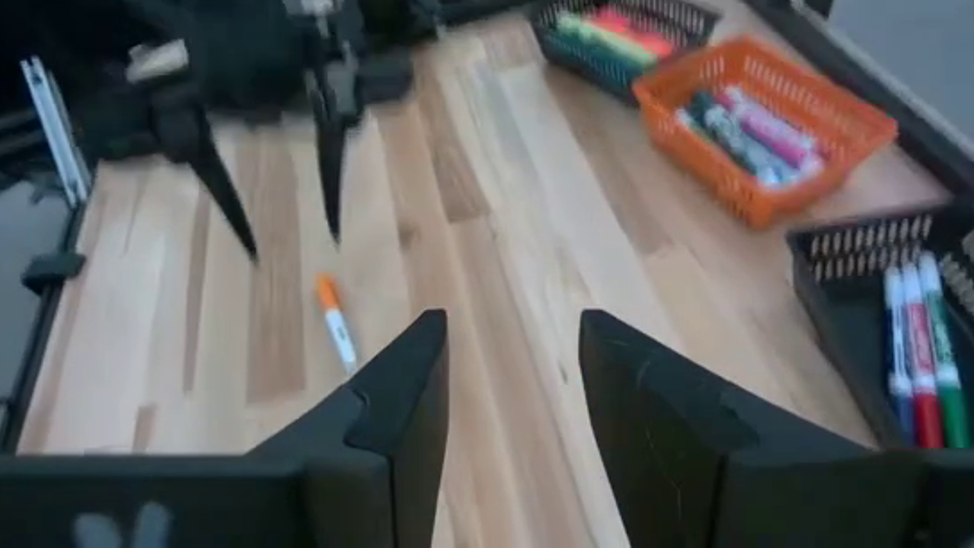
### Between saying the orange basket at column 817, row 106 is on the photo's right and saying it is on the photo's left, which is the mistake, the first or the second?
The second.

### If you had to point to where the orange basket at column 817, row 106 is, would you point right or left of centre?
Right.

